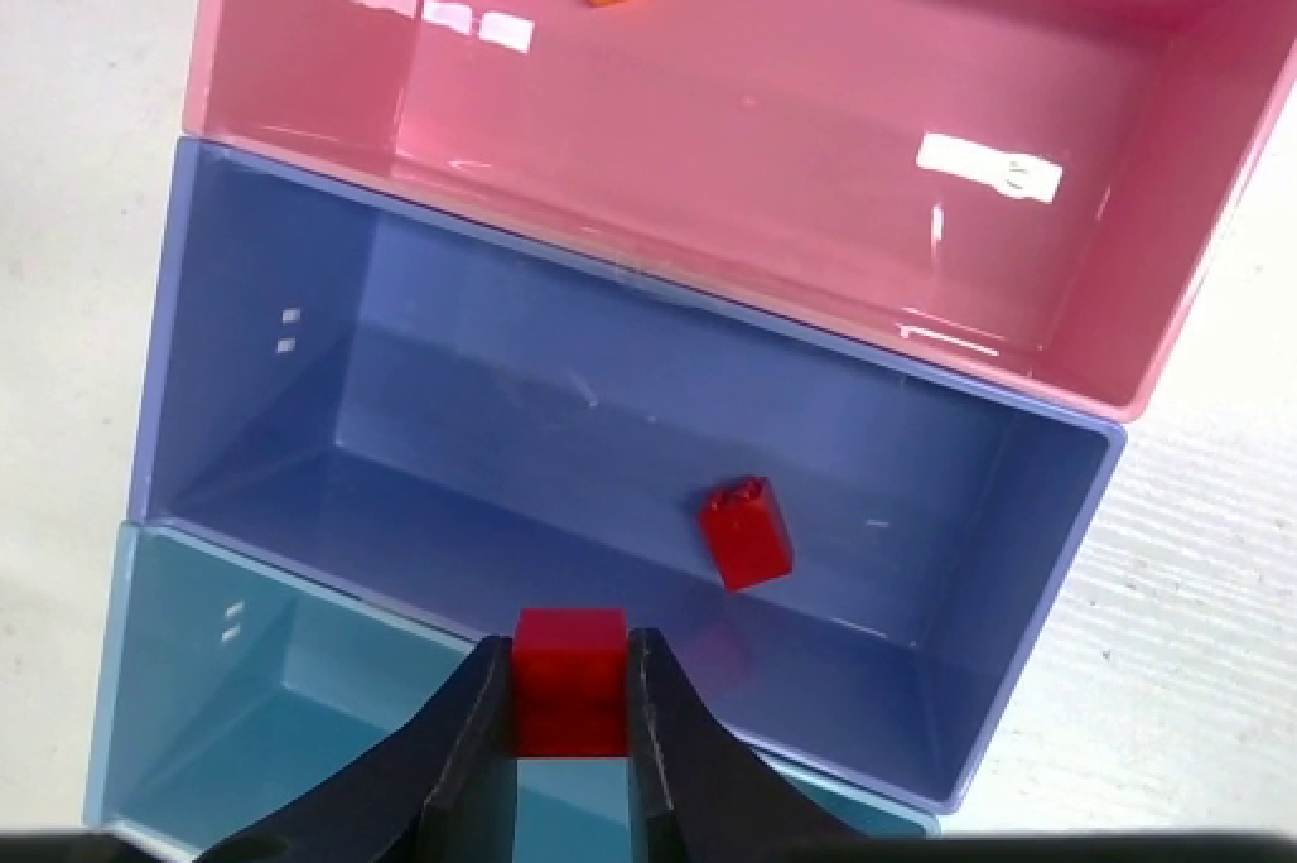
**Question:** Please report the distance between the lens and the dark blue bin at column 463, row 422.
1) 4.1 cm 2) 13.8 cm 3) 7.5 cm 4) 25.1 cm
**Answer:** 4)

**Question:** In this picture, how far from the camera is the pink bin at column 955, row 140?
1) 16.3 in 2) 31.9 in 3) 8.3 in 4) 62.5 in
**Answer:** 3)

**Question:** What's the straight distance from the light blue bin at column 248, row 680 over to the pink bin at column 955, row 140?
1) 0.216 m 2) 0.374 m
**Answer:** 1)

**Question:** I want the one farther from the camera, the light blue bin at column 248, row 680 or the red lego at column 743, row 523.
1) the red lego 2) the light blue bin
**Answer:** 2)

